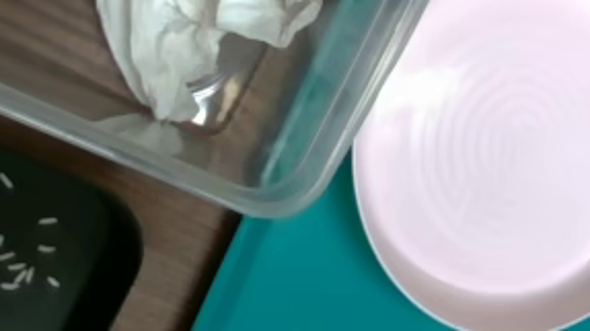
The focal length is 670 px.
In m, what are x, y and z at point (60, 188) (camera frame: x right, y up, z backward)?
(-0.093, -0.009, -0.269)

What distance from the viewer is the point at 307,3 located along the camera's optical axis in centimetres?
24.8

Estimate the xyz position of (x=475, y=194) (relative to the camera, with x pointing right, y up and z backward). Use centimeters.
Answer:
(8.8, -1.4, -32.0)

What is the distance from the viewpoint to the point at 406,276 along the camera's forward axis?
30.9cm

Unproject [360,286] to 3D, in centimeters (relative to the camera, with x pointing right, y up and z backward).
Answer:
(3.1, -5.7, -31.5)

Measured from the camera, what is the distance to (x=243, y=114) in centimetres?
28.7

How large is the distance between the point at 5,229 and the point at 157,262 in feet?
0.201

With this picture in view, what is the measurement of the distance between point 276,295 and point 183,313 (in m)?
0.042

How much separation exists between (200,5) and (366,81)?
0.092 meters

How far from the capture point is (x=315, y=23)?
11.13 inches

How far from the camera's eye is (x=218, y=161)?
283 mm

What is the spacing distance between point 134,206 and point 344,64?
121 millimetres

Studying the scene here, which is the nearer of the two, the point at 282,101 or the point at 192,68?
the point at 192,68

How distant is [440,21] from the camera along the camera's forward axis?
0.296m

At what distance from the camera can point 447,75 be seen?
0.305m

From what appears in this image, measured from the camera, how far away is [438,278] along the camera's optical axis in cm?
32.1

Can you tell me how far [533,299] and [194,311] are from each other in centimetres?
17.1

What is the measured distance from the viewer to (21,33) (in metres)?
0.259

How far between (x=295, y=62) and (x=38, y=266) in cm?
13.4

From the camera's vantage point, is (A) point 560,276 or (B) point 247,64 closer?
(B) point 247,64

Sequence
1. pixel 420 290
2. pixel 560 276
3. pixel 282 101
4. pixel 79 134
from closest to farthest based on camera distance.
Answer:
pixel 79 134, pixel 282 101, pixel 420 290, pixel 560 276

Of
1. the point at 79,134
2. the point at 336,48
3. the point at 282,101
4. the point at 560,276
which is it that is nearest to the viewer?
the point at 79,134

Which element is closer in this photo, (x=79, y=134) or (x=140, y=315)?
(x=79, y=134)
